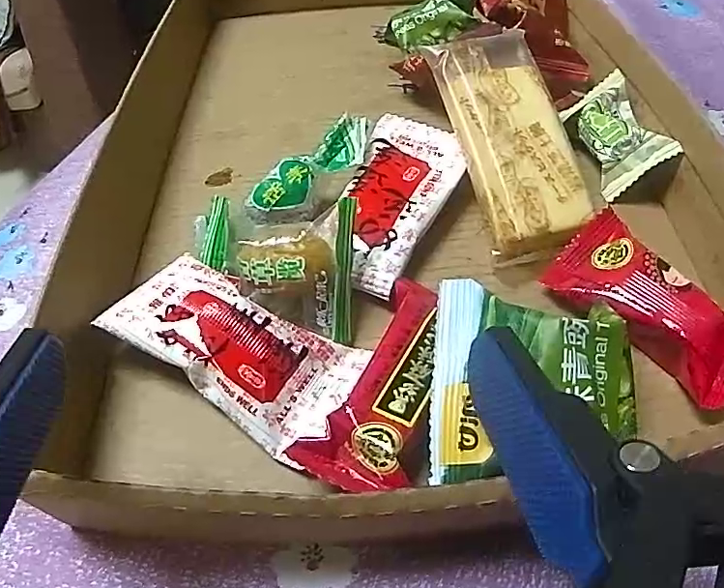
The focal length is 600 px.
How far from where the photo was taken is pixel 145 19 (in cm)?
123.8

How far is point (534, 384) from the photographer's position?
101mm

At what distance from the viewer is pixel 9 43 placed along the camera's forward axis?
4.098ft

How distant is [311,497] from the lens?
10.5 cm

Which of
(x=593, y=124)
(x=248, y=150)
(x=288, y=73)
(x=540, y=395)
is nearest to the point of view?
(x=540, y=395)

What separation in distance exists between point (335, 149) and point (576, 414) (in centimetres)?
13.5

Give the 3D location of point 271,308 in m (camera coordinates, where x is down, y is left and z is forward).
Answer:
(0.004, 0.025, 0.166)

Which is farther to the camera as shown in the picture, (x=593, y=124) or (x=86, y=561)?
(x=593, y=124)

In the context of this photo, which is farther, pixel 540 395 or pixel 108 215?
pixel 108 215

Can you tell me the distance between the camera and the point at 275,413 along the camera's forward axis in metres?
0.15

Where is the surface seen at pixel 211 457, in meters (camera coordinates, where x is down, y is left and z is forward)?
(0.045, 0.039, 0.153)

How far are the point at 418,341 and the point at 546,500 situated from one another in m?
0.07

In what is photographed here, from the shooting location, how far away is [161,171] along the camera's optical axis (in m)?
0.23

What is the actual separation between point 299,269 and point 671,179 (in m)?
0.14

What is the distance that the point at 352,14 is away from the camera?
0.31 m

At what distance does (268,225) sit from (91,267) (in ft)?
0.18

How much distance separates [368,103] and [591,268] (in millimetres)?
129

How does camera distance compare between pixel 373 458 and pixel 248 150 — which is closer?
pixel 373 458

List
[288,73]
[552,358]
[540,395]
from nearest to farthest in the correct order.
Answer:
[540,395] → [552,358] → [288,73]

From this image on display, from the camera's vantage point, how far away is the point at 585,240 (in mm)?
176

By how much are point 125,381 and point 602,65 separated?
0.23 meters

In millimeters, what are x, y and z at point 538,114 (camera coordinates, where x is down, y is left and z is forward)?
(-59, -62, 193)

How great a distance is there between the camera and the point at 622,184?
19.9 cm
